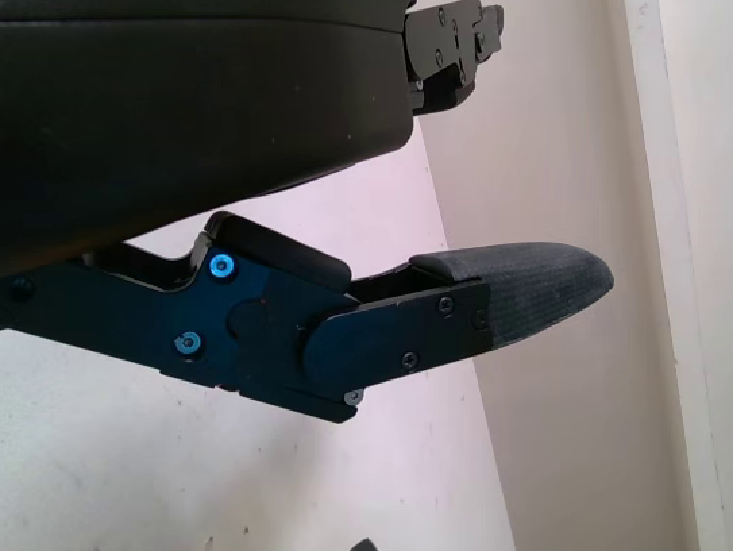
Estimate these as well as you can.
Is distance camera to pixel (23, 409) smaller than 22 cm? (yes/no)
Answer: yes
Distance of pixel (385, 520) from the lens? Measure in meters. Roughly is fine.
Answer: Approximately 0.33 m.
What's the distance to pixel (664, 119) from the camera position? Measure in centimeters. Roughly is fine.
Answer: Its depth is about 42 cm.
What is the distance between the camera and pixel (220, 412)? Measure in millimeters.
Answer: 221 mm, roughly.
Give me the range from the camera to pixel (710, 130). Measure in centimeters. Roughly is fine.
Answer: 44 cm or so.
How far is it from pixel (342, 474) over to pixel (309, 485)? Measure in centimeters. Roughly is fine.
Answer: Around 3 cm, point to point.
